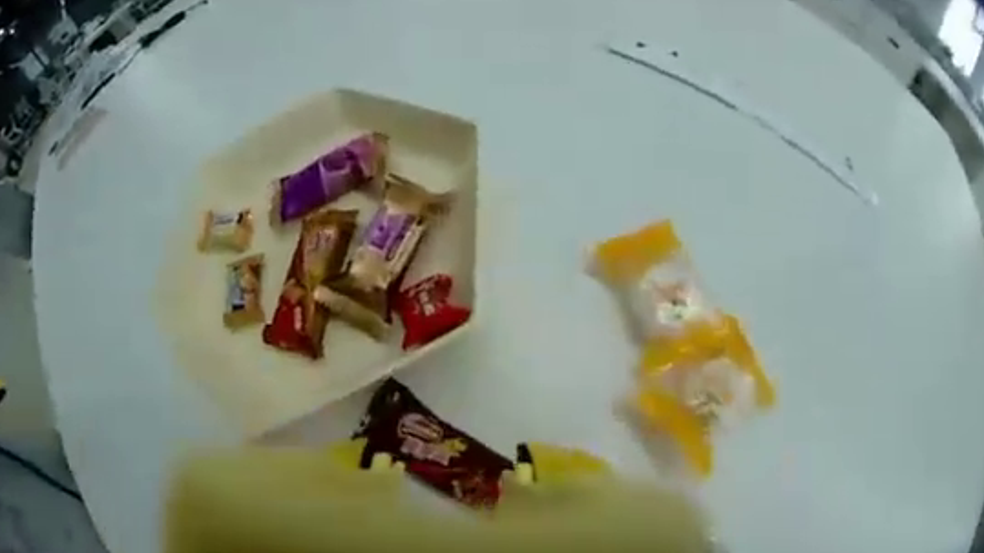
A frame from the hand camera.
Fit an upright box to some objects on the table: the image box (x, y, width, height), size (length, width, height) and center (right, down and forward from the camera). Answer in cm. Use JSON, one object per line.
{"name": "yellow clear snack packet", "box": [632, 316, 144, 160], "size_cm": [7.0, 6.5, 1.9], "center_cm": [9.9, 5.2, 15.3]}
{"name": "yellow clear snack packet", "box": [591, 221, 132, 120], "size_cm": [5.7, 4.9, 1.9], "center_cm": [8.0, 0.5, 17.6]}

